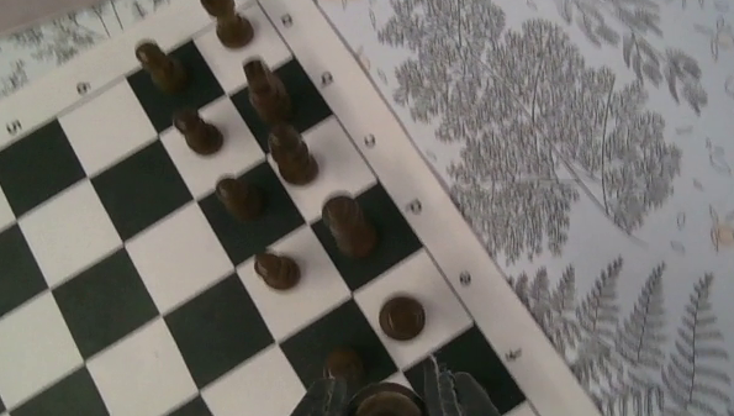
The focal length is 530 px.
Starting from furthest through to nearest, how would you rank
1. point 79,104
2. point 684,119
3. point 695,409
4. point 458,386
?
point 79,104, point 684,119, point 695,409, point 458,386

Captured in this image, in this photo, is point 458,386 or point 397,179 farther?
point 397,179

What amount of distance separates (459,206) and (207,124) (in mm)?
117

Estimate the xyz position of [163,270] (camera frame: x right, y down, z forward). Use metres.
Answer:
(-0.089, 0.028, 0.234)

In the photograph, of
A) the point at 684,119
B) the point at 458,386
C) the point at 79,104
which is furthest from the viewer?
the point at 79,104

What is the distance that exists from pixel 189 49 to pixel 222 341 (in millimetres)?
140

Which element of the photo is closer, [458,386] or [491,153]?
[458,386]

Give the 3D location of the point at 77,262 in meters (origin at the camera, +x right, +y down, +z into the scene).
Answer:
(-0.129, 0.024, 0.238)

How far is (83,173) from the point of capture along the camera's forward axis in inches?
9.78

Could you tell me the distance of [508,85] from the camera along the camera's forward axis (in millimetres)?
245

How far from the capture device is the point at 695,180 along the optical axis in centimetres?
22.7

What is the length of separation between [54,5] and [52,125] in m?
0.06

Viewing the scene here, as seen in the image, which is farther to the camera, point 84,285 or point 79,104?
point 79,104

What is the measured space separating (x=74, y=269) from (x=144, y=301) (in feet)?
0.12

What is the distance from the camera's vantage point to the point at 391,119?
0.24 metres

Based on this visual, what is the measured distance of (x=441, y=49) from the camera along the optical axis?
25.2 cm

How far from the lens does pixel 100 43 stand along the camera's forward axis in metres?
0.27

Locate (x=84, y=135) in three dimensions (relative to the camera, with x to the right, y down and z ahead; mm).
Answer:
(-133, -34, 253)

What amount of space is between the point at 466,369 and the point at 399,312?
0.118 feet

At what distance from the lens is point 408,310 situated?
0.713 ft

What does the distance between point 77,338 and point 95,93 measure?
11.5 cm

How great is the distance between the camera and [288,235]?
234 millimetres

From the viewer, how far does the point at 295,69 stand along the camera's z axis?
25.3 cm
